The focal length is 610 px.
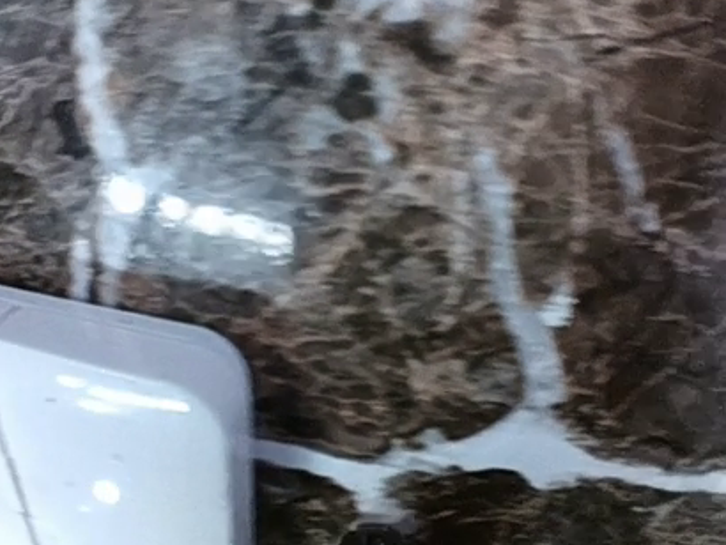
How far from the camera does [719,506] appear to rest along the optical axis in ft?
0.276

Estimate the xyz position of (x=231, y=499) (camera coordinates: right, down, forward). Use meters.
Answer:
(-0.018, 0.031, 0.076)

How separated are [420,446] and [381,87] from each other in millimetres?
51

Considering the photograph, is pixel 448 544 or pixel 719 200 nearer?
pixel 719 200

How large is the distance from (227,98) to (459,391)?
49mm

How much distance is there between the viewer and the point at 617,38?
0.061 meters

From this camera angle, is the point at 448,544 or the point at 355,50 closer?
the point at 355,50

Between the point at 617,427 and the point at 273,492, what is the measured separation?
55mm

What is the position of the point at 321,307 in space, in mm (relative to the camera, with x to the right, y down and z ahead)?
(-5, 5, 79)

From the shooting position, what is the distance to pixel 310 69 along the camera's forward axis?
0.067 m

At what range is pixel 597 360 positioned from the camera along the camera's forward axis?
7.7cm

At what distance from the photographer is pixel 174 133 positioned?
0.073 m

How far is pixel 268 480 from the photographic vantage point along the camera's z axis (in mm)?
93

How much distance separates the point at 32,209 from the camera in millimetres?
80

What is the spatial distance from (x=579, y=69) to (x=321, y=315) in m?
0.045

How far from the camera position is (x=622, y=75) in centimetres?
6.2

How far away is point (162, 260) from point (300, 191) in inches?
0.89

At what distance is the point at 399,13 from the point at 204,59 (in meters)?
0.024

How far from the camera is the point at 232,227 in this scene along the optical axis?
7.7 centimetres

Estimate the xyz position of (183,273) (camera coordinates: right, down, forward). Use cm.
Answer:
(-2.5, 0.0, 8.0)

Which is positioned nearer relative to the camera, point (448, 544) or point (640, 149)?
point (640, 149)
